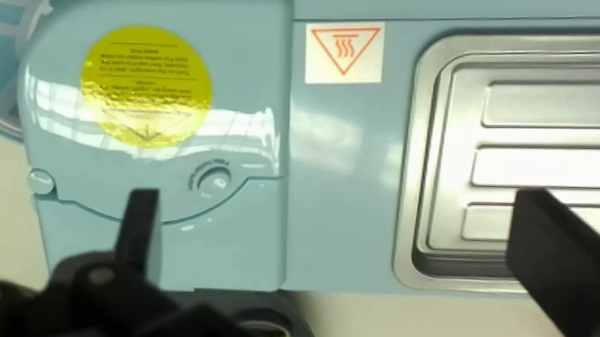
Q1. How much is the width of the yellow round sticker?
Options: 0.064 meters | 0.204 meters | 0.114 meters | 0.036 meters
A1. 0.064 meters

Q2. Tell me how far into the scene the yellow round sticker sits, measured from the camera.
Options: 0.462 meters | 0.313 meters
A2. 0.313 meters

